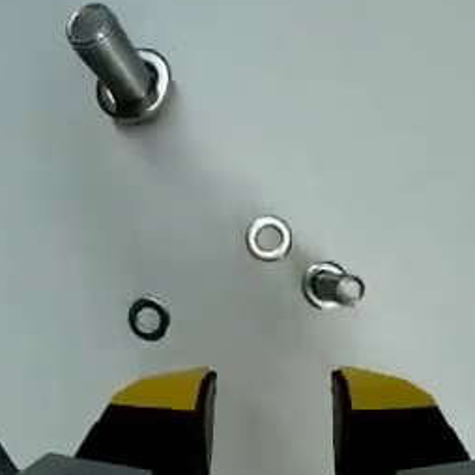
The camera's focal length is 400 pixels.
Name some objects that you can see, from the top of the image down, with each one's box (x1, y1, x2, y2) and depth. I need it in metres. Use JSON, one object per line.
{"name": "large silver bolt", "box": [65, 4, 170, 123], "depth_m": 0.156}
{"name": "silver metal washer", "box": [97, 49, 172, 125], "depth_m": 0.170}
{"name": "silver metal washer", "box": [245, 215, 292, 262], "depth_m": 0.170}
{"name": "large silver bolt", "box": [303, 262, 365, 309], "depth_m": 0.159}

